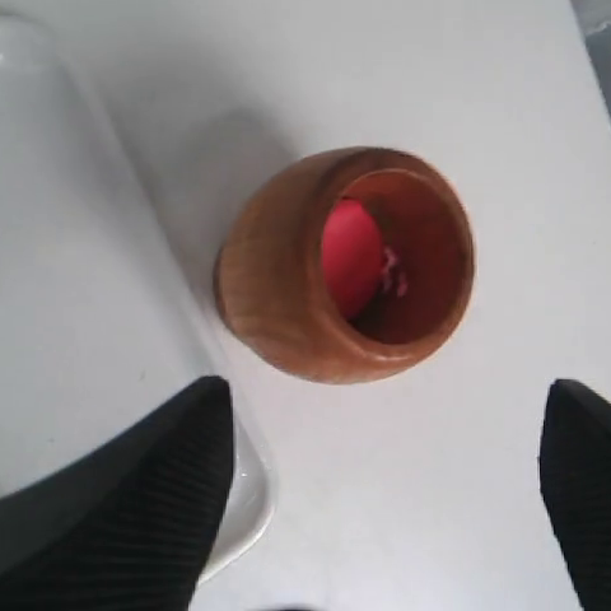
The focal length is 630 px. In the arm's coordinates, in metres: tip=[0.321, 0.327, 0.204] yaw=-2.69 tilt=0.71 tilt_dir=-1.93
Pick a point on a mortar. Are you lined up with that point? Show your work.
Mortar: pixel (261, 293)
Spot straight below the gripper: (135, 386)
Gap right in the image ≈ 0.029 m
Gap up in the image ≈ 0.041 m
Image right, in the arm's axes = (cos(yaw), sin(yaw)) = (cos(-2.69), sin(-2.69)) = (-0.900, -0.436)
Image up, in the arm's axes = (-sin(yaw), cos(yaw)) = (0.436, -0.900)
Move = gap right × image right + gap up × image up = 0.029 × (-0.900, -0.436) + 0.041 × (0.436, -0.900) = (-0.008, -0.050) m
Goal = tip + move = (0.321, 0.327) + (-0.008, -0.050) = (0.313, 0.277) m
Length of the move = √((-0.008)² + (-0.050)²) = 0.051 m
Lined up (within 0.02 m)? 0.051 ≥ 0.02, so no
